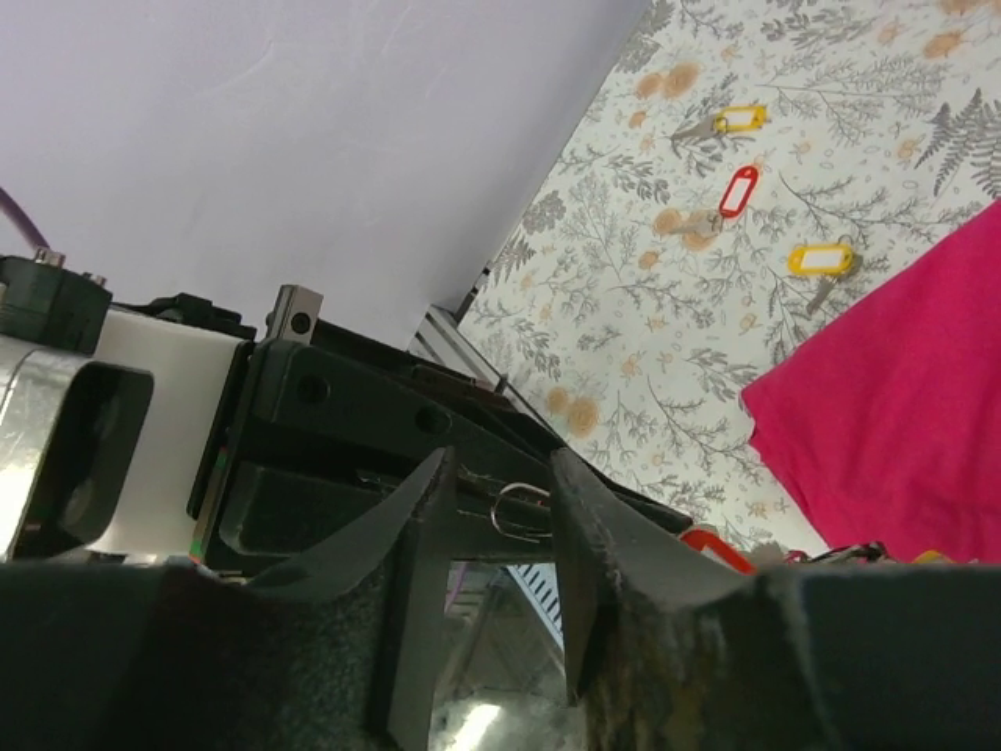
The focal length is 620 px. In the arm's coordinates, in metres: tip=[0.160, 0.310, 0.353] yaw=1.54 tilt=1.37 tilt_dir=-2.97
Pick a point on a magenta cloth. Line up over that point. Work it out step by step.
Magenta cloth: at (878, 423)
Where the gripper would land: (912, 571)
Offset right in the image ≈ 0.007 m (measured parallel to the ground, though from here the point appears left of the landing spot)
Offset up in the image ≈ 0.087 m
Image right, in the arm's axes = (cos(yaw), sin(yaw)) = (cos(1.54), sin(1.54)) = (0.031, 1.000)
Image up, in the arm's axes = (-sin(yaw), cos(yaw)) = (-1.000, 0.031)
Move = offset right × image right + offset up × image up = 0.007 × (0.031, 1.000) + 0.087 × (-1.000, 0.031) = (-0.087, 0.010) m
Goal = tip + move = (0.160, 0.310) + (-0.087, 0.010) = (0.073, 0.320) m
Distance to move = √((-0.087)² + 0.010²) = 0.088 m
Lined up before moving (within 0.02 m)? 0.088 ≥ 0.02, so no
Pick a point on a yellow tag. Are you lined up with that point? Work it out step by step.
Yellow tag: at (810, 258)
Where the gripper would land: (912, 571)
Offset right in the image ≈ -0.013 m
Offset up in the image ≈ 0.229 m
Image right, in the arm's axes = (cos(yaw), sin(yaw)) = (cos(1.54), sin(1.54)) = (0.031, 1.000)
Image up, in the arm's axes = (-sin(yaw), cos(yaw)) = (-1.000, 0.031)
Move = offset right × image right + offset up × image up = -0.013 × (0.031, 1.000) + 0.229 × (-1.000, 0.031) = (-0.229, -0.006) m
Goal = tip + move = (0.160, 0.310) + (-0.229, -0.006) = (-0.069, 0.304) m
Distance to move = √((-0.229)² + (-0.006)²) = 0.229 m
Lined up (within 0.02 m)? 0.229 ≥ 0.02, so no
